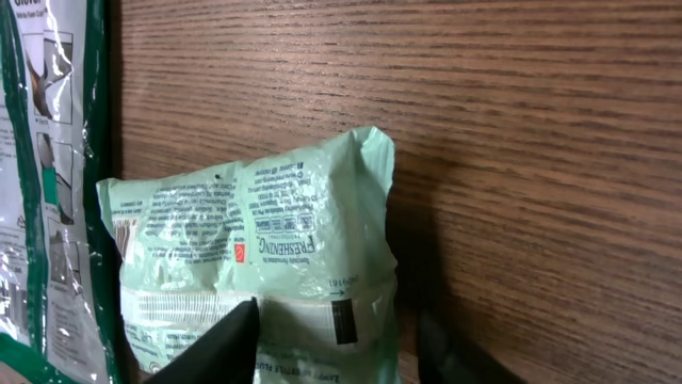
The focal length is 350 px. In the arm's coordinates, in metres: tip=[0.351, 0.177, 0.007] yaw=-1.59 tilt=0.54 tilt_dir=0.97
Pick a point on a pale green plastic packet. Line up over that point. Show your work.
Pale green plastic packet: at (261, 228)
Spot straight below the gripper: (337, 318)
Gap right in the image: about -0.016 m
Gap up in the image: about 0.026 m
Image right, in the arm's axes = (cos(yaw), sin(yaw)) = (cos(-1.59), sin(-1.59)) = (-0.019, -1.000)
Image up, in the arm's axes = (-sin(yaw), cos(yaw)) = (1.000, -0.019)
Move = gap right * image right + gap up * image up = -0.016 * (-0.019, -1.000) + 0.026 * (1.000, -0.019) = (0.026, 0.016) m
New position = tip + move = (0.351, 0.177) + (0.026, 0.016) = (0.377, 0.193) m
Distance to move = sqrt(0.026^2 + 0.016^2) = 0.031 m
Lined up already (within 0.02 m)? 0.031 >= 0.02, so no
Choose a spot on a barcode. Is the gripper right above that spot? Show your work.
Barcode: at (124, 225)
Spot straight below the gripper: (337, 318)
Gap right in the image: about -0.069 m
Gap up in the image: about 0.022 m
Image right, in the arm's axes = (cos(yaw), sin(yaw)) = (cos(-1.59), sin(-1.59)) = (-0.019, -1.000)
Image up, in the arm's axes = (-sin(yaw), cos(yaw)) = (1.000, -0.019)
Move = gap right * image right + gap up * image up = -0.069 * (-0.019, -1.000) + 0.022 * (1.000, -0.019) = (0.023, 0.069) m
New position = tip + move = (0.351, 0.177) + (0.023, 0.069) = (0.374, 0.246) m
Distance to move = sqrt(0.023^2 + 0.069^2) = 0.073 m
Lined up (within 0.02 m)? 0.073 >= 0.02, so no
